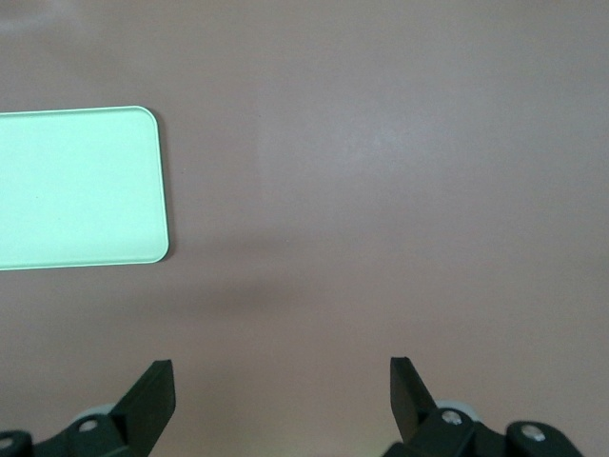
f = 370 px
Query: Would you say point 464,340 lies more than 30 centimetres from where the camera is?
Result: yep
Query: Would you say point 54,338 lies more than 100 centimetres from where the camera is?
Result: nope
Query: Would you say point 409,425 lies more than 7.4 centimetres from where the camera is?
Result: yep
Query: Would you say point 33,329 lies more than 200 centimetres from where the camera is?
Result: nope
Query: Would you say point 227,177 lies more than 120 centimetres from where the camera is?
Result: nope
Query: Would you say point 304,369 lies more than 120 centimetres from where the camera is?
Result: nope
